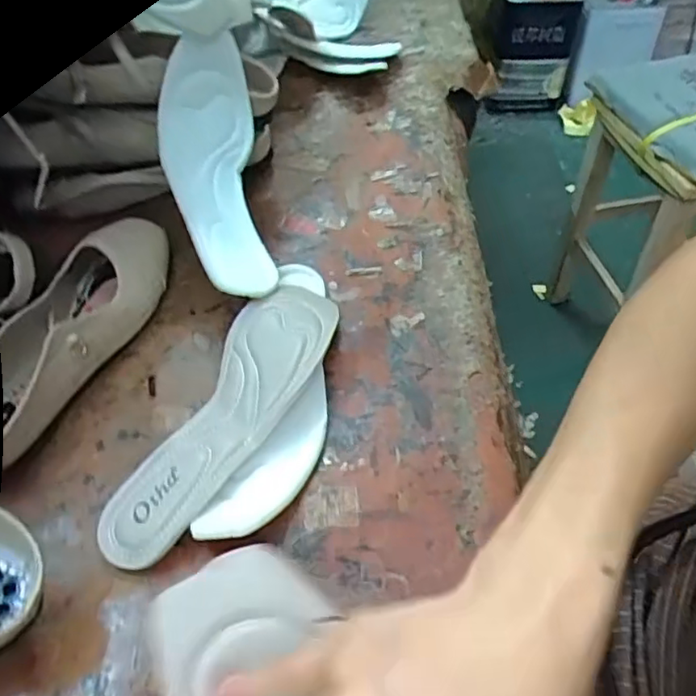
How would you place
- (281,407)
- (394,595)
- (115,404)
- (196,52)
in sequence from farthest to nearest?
1. (196,52)
2. (115,404)
3. (281,407)
4. (394,595)

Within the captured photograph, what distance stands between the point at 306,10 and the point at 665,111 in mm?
585

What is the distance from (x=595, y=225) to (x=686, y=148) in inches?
13.17

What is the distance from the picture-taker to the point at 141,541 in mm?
353

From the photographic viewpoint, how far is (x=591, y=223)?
1.287 m

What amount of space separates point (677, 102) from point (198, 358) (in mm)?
898

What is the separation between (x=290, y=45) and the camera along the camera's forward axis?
75.5cm

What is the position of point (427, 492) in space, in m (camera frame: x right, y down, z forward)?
(0.050, 0.090, 0.383)

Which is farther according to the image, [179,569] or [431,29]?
[431,29]

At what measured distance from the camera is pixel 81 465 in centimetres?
40.9

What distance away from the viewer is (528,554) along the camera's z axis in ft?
0.772

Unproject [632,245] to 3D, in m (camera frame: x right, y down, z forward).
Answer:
(0.568, -0.205, 1.228)

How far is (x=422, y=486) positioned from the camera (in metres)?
0.386

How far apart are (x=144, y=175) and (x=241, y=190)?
10.9cm

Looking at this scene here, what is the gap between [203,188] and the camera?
0.513 metres

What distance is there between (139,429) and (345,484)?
0.495 ft

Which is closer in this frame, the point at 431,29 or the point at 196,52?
the point at 196,52

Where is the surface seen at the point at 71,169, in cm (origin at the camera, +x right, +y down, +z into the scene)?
(-25.3, -16.3, 56.4)

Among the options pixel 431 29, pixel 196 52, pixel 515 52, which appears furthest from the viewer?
pixel 515 52

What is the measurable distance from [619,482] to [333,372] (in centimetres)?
23.8

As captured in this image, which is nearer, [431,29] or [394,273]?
[394,273]

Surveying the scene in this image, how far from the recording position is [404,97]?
71.3 centimetres

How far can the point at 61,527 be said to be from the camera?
0.381 m
